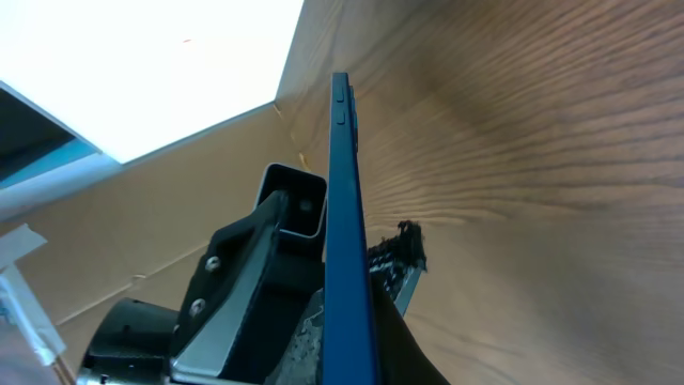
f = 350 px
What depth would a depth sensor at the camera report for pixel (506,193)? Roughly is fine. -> 32 cm.
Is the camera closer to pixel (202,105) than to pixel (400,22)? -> No.
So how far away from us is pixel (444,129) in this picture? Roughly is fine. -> 35 cm.
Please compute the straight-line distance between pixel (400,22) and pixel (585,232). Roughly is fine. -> 24 cm.
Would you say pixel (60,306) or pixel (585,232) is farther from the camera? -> Pixel (60,306).
